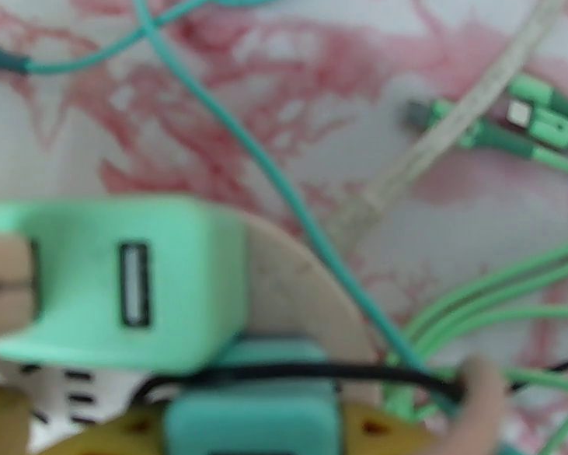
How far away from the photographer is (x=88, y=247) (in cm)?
7.6

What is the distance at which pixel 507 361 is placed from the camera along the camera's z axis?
0.460ft

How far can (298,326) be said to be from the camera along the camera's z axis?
0.105 meters

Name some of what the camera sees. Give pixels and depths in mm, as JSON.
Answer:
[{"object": "teal cube", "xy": [251, 439], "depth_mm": 66}]

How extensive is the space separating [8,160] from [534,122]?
0.534 ft

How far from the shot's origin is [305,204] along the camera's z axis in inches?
5.67

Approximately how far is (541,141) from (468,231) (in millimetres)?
35

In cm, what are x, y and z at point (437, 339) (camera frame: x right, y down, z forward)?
(4.3, 3.2, 14.1)

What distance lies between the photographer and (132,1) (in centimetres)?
14.7

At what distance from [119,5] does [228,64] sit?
4.2 centimetres

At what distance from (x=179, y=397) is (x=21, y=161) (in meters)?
0.117

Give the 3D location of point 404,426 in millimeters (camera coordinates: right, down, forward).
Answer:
(20, 34, 81)

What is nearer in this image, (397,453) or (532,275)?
(397,453)

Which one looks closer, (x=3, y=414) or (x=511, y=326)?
(x=3, y=414)

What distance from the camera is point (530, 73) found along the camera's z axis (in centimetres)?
13.8

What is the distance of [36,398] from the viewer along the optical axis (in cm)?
12.0

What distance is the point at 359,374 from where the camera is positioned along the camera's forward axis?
0.081 meters

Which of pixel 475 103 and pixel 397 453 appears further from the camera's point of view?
pixel 475 103
